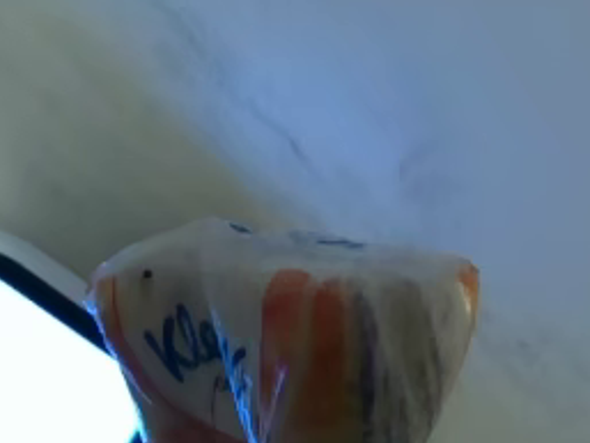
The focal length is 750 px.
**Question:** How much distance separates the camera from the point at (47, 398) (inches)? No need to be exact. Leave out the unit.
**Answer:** 7

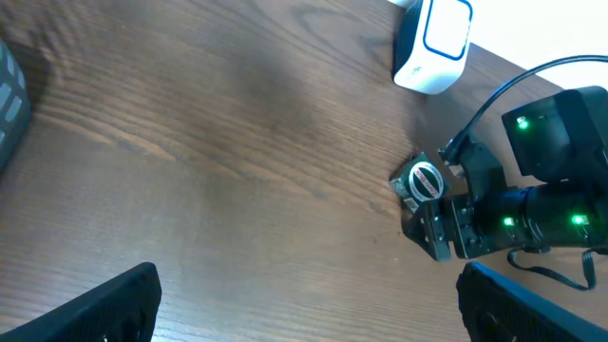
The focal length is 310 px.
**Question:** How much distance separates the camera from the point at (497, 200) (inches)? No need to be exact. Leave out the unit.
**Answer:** 12

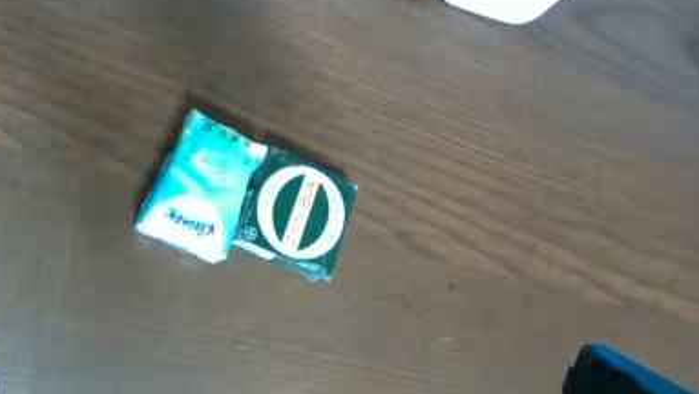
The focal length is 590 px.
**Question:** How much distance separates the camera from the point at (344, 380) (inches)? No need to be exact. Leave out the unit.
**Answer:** 15

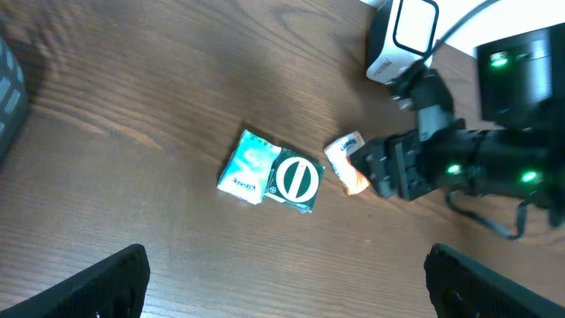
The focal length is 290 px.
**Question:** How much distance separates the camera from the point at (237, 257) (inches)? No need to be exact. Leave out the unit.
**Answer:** 13

